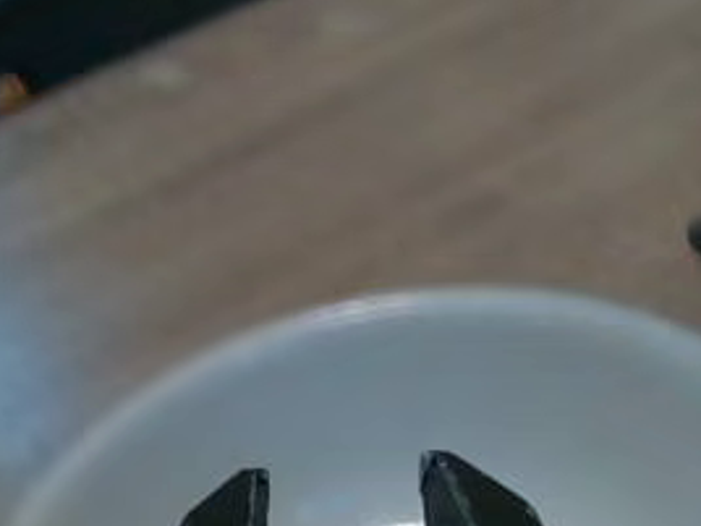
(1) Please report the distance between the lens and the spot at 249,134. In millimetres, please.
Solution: 460 mm.
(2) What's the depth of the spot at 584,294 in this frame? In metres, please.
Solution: 0.311 m.
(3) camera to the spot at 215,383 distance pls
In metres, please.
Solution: 0.237 m.
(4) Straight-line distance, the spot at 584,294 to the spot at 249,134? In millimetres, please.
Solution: 195 mm.
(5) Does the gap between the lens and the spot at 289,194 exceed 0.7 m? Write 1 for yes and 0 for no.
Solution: 0
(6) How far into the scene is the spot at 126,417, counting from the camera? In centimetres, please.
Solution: 22.9 cm.
